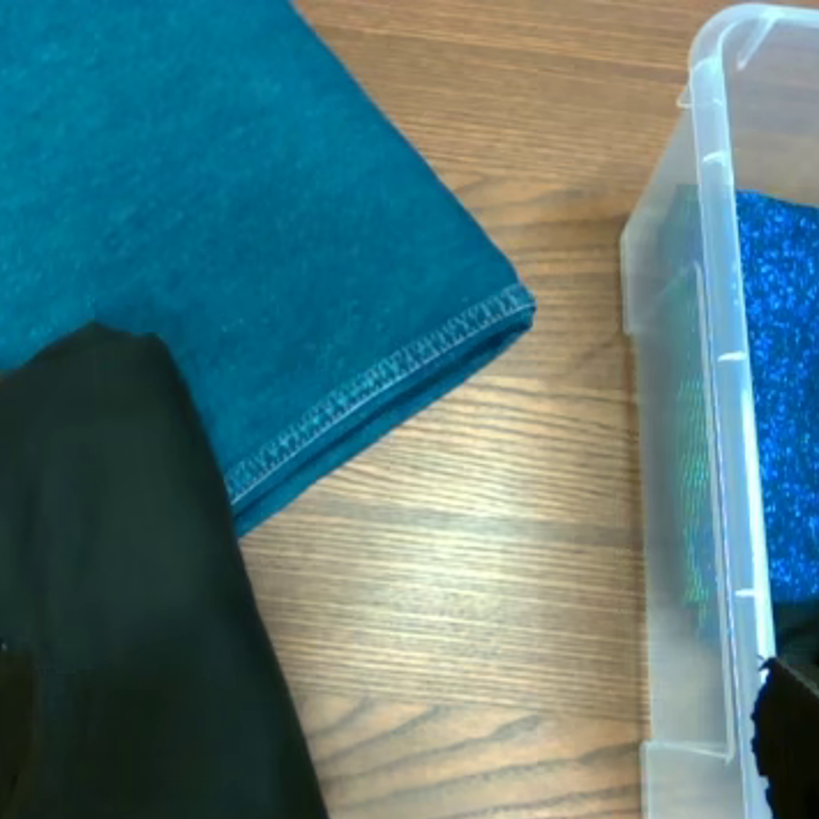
If the goal is to get the blue cloth @ 130,164 nearer the photo's vertical midline, should I tap its right or left side?
=> Left
If you faced the camera, which of your ears, right or left, would be nearer to the black cloth @ 63,552?
=> Right
